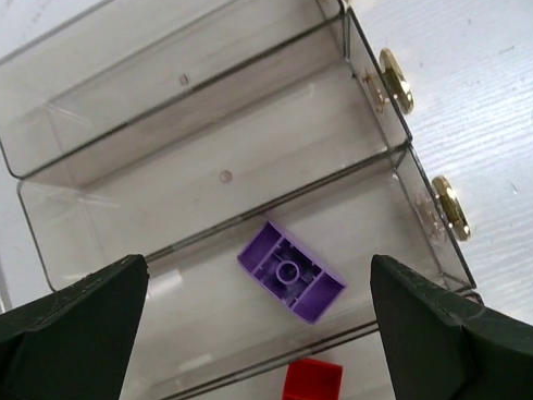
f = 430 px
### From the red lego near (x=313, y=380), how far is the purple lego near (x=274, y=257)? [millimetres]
roughly 75 millimetres

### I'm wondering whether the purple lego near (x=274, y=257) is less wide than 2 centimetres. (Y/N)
N.

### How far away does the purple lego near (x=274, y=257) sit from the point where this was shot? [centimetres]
Looks like 25.5 centimetres.

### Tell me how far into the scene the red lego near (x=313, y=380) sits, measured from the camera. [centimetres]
About 24.7 centimetres from the camera.

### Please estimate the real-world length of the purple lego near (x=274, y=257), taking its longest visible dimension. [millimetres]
About 61 millimetres.

